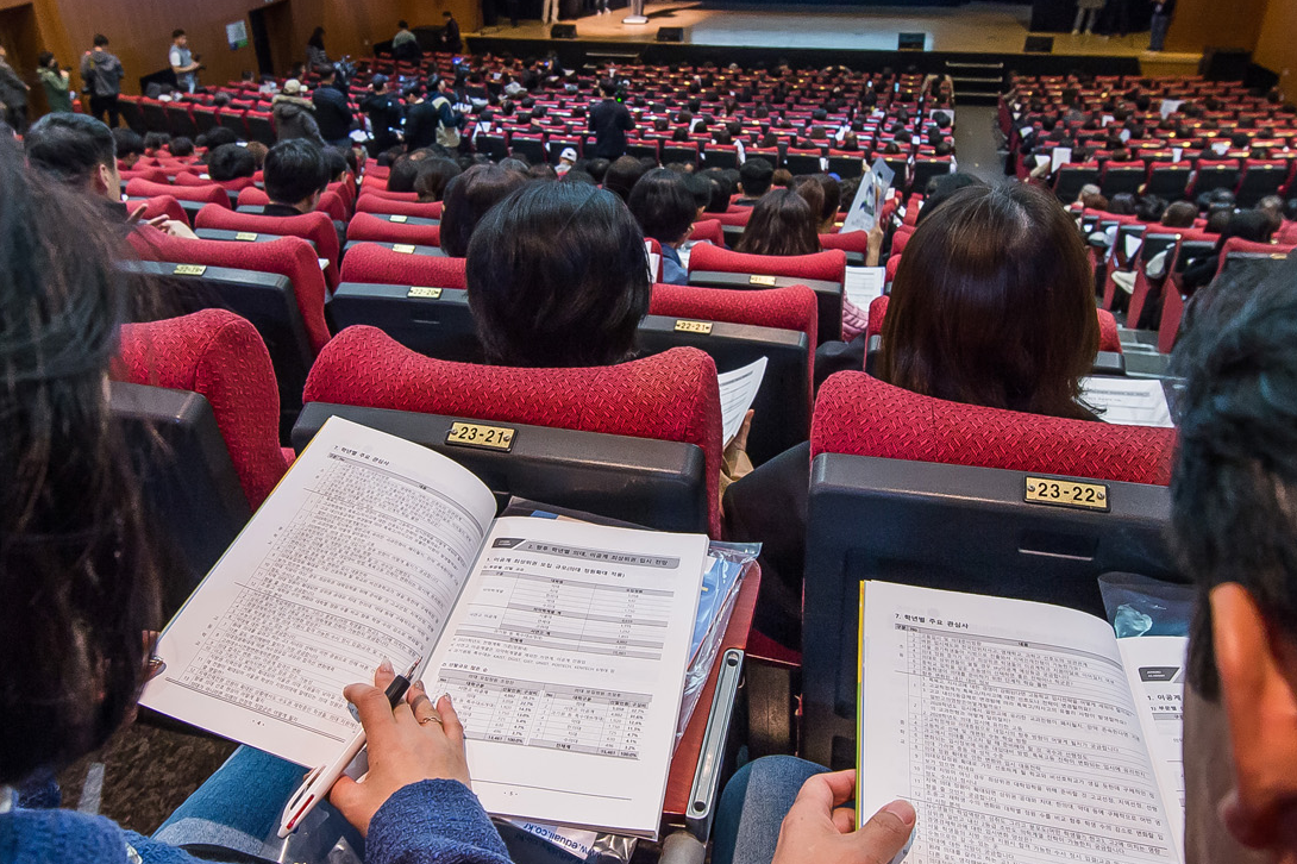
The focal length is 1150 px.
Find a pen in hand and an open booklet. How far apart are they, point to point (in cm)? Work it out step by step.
Pen in hand: at (336, 764), depth ≈ 73.4 cm
Open booklet: at (450, 617), depth ≈ 84.5 cm
Difference across the image ≈ 9.0 cm
Depth difference = 84.5 - 73.4 = 11.1 cm
Total distance = √(difference across the image² + depth difference²) = √(9.0² + 11.1²) = 14.3 cm
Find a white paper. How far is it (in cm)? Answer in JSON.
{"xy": [1021, 807], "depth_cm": 72.2}
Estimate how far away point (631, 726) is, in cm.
76.9
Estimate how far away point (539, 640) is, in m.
0.823
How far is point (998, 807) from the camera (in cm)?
72.2
